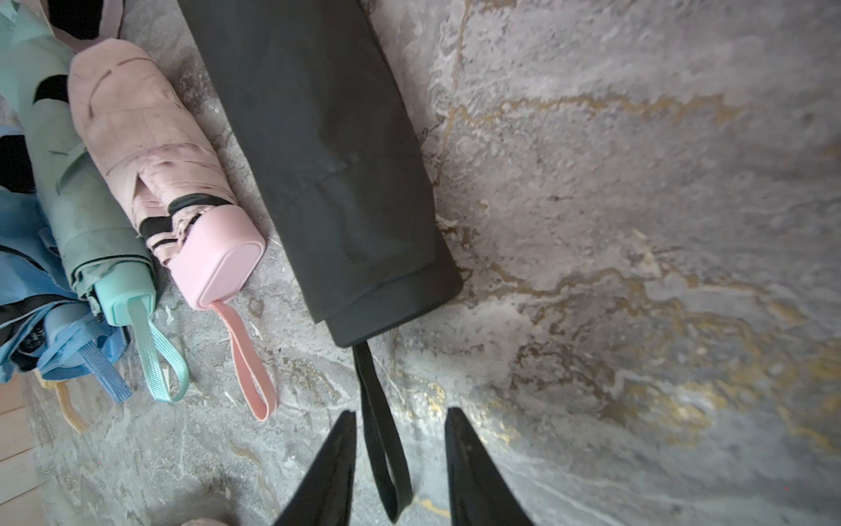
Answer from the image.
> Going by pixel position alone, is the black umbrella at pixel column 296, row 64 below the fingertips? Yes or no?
No
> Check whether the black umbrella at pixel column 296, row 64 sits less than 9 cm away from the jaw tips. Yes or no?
No
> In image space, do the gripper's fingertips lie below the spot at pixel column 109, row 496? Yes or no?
No
